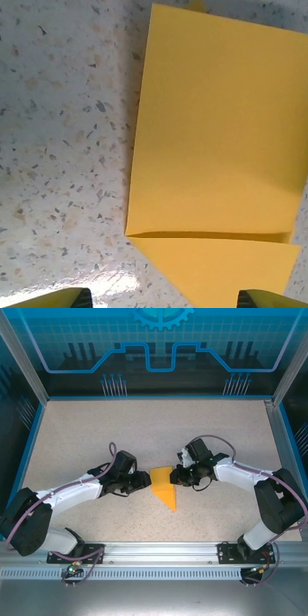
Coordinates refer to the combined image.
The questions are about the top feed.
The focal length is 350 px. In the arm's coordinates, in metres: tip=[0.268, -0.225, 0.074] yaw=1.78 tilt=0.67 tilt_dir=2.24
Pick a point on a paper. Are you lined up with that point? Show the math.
Paper: pixel (227, 132)
Going straight down, the gripper lands at: (76, 235)
Offset right in the image ≈ 0.066 m
Offset up in the image ≈ 0.040 m
Image right, in the arm's axes = (cos(yaw), sin(yaw)) = (cos(1.78), sin(1.78)) = (-0.208, 0.978)
Image up, in the arm's axes = (-sin(yaw), cos(yaw)) = (-0.978, -0.208)
Move = offset right * image right + offset up * image up = 0.066 * (-0.208, 0.978) + 0.040 * (-0.978, -0.208) = (-0.053, 0.056) m
New position = tip + move = (0.268, -0.225) + (-0.053, 0.056) = (0.215, -0.169) m
Distance to move = sqrt((-0.053)^2 + 0.056^2) = 0.077 m
Lined up (within 0.02 m)? 0.077 >= 0.02, so no
